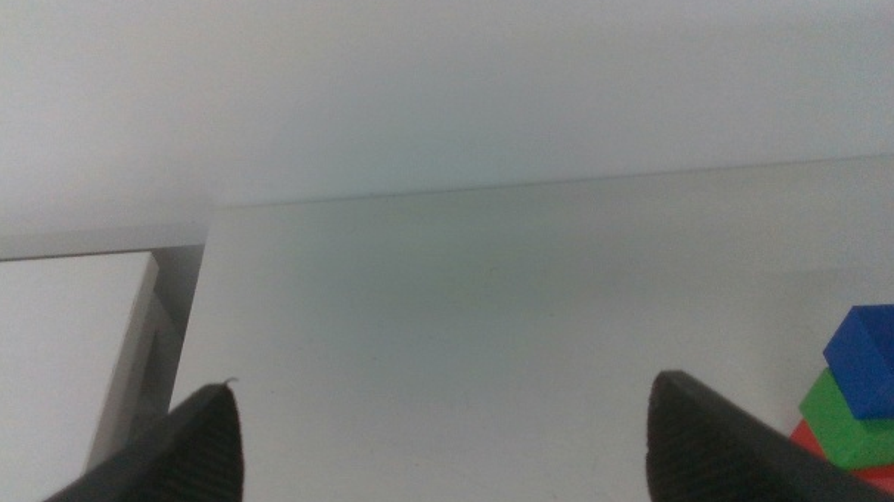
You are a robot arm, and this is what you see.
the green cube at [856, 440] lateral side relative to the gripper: right
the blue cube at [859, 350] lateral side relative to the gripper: right
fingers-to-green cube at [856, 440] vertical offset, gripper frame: down by 185 mm
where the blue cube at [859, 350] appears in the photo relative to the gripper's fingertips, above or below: above
